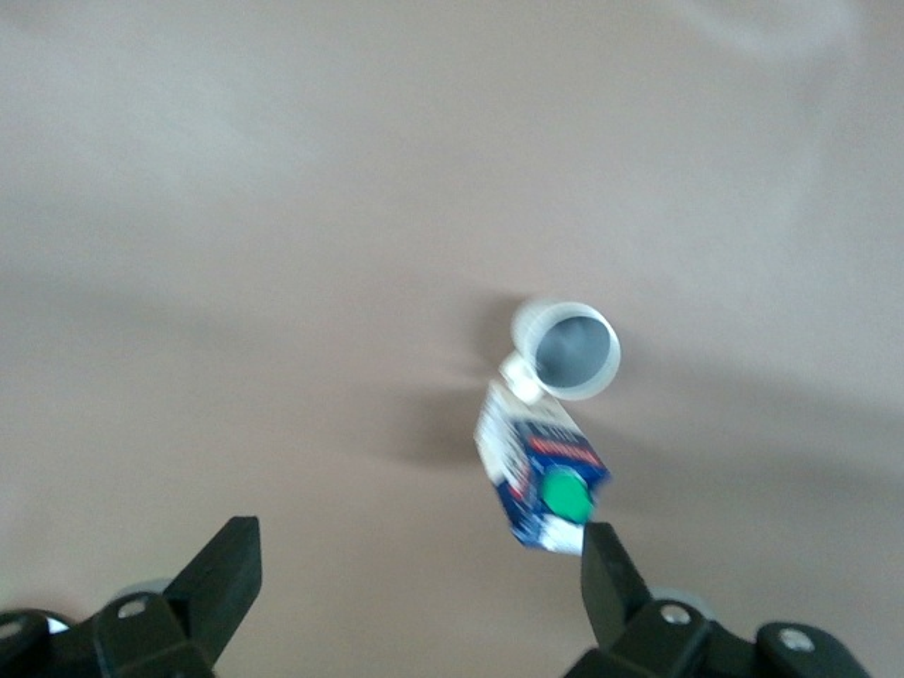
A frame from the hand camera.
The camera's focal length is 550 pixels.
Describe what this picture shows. A white mug and a blue, white and red carton with a green cap sit close together on a plain pale surface, with the black fingers of a gripper at the bottom of the view.
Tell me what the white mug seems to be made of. It looks like glazed ceramic, though it could be smooth plastic.
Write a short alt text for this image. Gripper near a carton and white mug
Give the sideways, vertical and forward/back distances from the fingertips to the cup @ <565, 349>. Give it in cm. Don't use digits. right thirteen centimetres, up two centimetres and forward forty-three centimetres
